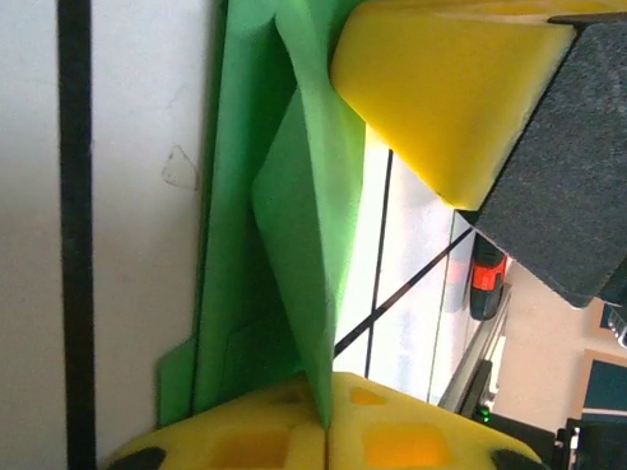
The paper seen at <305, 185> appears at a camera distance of 7.1 cm.
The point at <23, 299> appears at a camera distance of 5.1 cm.
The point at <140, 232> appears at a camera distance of 6.3 cm.
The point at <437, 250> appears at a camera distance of 21.7 cm.
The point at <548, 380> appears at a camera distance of 67.3 cm.
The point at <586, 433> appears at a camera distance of 36.0 cm.
